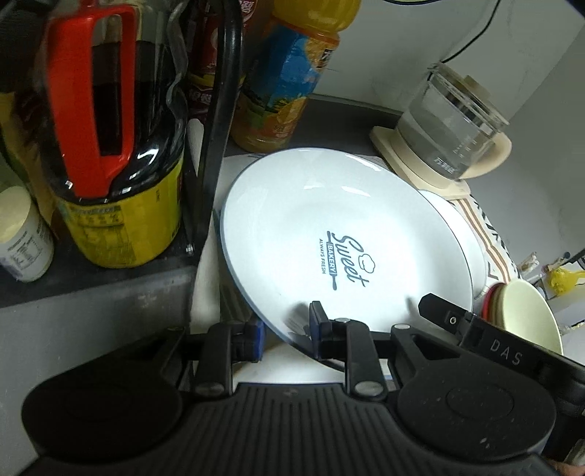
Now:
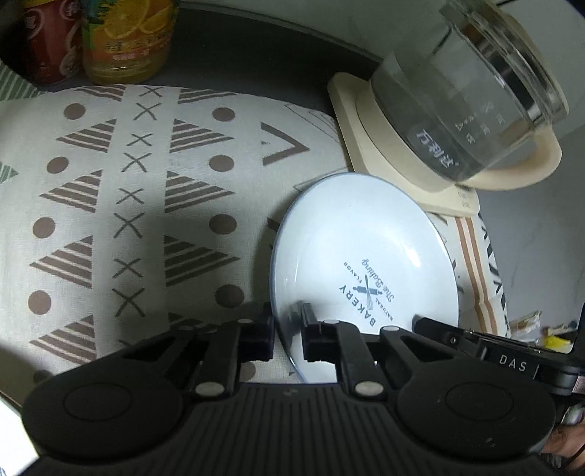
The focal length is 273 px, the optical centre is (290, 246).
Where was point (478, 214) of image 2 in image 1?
[470, 195]
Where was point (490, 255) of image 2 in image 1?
[485, 218]
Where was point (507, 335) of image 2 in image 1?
[513, 267]
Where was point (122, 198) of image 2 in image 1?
hidden
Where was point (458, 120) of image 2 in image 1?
[452, 147]
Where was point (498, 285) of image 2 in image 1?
[496, 235]
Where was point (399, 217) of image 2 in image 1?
[434, 204]
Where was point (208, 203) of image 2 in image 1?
hidden
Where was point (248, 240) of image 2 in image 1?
hidden
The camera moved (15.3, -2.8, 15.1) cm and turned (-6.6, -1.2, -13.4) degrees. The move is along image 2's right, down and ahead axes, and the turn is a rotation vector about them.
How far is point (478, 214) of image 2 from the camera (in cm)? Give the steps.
Same point in image 1: (470, 195)
Lens distortion: too large to triangulate
Depth by eye ≈ 34.9 cm
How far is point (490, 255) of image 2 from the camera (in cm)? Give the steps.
Same point in image 1: (485, 218)
Lens distortion: too large to triangulate
Depth by eye ≈ 33.7 cm
